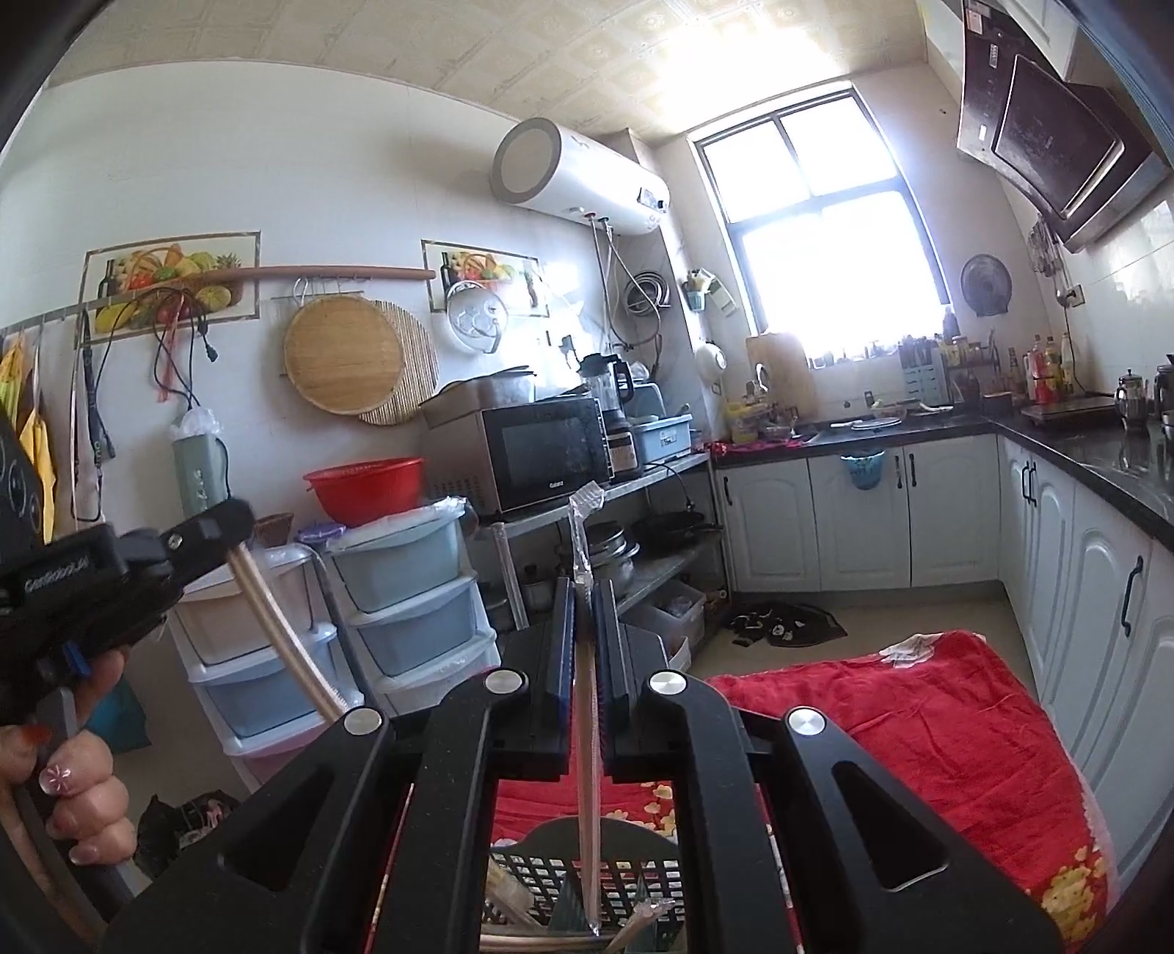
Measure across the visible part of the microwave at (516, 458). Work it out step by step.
Actual size: about 25.9 cm
Endpoints: (507, 406), (525, 507)
Size in the image = sqrt((525 - 507)^2 + (507 - 406)^2) = 103 px
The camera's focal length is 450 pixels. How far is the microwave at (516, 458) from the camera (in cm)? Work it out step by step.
Depth = focal length * actual size / size in the image = 450 * 25.9 / 103 = 113.2 cm
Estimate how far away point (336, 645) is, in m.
0.813
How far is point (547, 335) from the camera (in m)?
1.790
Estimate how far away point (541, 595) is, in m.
1.404
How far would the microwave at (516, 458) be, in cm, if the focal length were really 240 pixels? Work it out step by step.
Depth = focal length * actual size / size in the image = 240 * 25.9 / 103 = 60.3 cm
